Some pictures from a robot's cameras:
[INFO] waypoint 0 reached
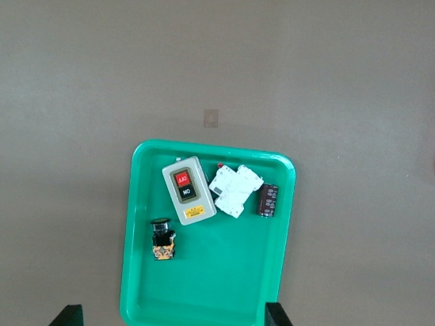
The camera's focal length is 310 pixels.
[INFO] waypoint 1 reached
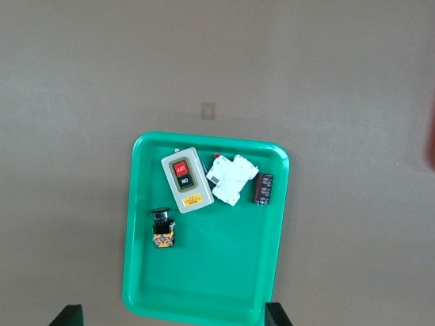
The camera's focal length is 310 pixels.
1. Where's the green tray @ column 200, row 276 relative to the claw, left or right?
right
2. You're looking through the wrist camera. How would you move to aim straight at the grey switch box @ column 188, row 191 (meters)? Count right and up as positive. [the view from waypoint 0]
0.000, 0.039
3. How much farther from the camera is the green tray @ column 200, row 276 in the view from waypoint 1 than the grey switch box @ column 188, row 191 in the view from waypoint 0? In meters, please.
0.090
